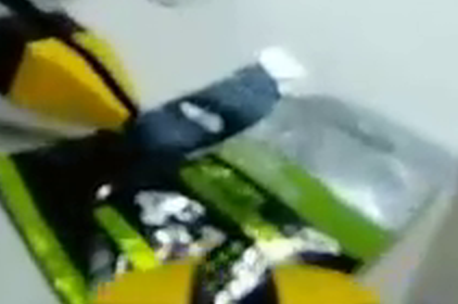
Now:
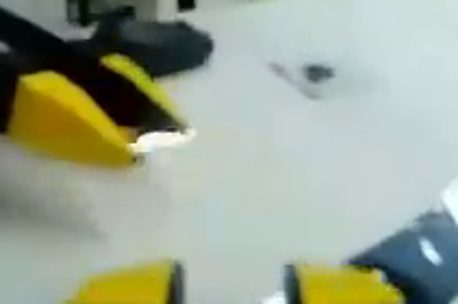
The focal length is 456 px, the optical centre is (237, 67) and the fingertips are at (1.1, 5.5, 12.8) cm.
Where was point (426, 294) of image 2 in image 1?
[239, 115]
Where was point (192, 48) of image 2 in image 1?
out of view
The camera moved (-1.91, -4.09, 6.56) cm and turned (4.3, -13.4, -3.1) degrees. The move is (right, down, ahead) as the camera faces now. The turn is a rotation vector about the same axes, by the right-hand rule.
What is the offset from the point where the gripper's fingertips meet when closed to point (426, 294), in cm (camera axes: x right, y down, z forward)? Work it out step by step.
Same point in image 1: (239, 115)
Lens distortion: too large to triangulate
Depth ≈ 13.6 cm
Right of the camera ≈ 6.7 cm
Down from the camera ≈ 8.0 cm
Offset = (right, down, depth) - fingertips = (6.7, 8.0, 13.6) - (1.1, 5.5, 12.8) = (5.6, 2.5, 0.8) cm
If I closed now, would that point be between the fingertips? no
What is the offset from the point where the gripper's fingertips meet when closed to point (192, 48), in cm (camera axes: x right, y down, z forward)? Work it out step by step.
Same point in image 1: out of view, so can't triangulate
Depth ≈ 32.4 cm
Right of the camera = (x - centre x) · depth / focal length = (192 - 237) · 32.4 / 456 = -3.2 cm
Down from the camera = (y - centre y) · depth / focal length = (48 - 67) · 32.4 / 456 = -1.4 cm
Offset = (right, down, depth) - fingertips = (-3.2, -1.4, 32.4) - (1.1, 5.5, 12.8) = (-4.3, -6.9, 19.6) cm
If I closed now, would that point be between the fingertips? no
